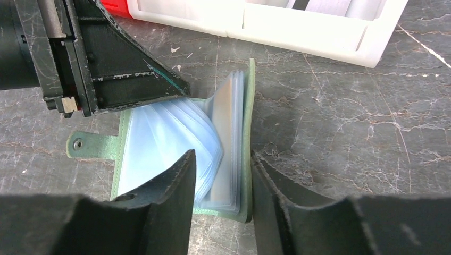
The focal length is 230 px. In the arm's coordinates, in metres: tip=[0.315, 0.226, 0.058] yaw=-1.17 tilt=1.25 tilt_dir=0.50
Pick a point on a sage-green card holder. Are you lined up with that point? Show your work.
Sage-green card holder: at (98, 143)
Going straight down, the gripper lands at: (222, 154)
Offset right in the image ≈ -0.133 m
Offset up in the image ≈ 0.026 m
Image right, in the arm's axes = (cos(yaw), sin(yaw)) = (cos(-1.17), sin(-1.17)) = (0.390, -0.921)
Image up, in the arm's axes = (-sin(yaw), cos(yaw)) = (0.921, 0.390)
Move = offset right * image right + offset up * image up = -0.133 * (0.390, -0.921) + 0.026 * (0.921, 0.390) = (-0.028, 0.133) m
Target = tip + move = (0.315, 0.226) + (-0.028, 0.133) = (0.287, 0.359) m
Length of the move = sqrt((-0.028)^2 + 0.133^2) = 0.136 m
Lined up (within 0.02 m)? 0.136 >= 0.02, so no
